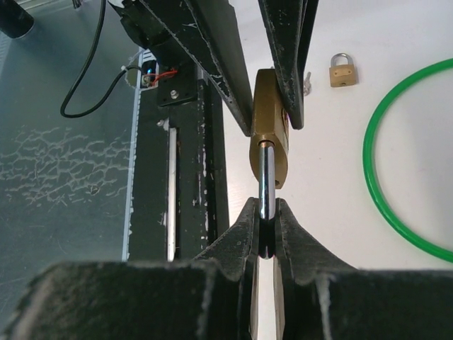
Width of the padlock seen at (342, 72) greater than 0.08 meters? No.
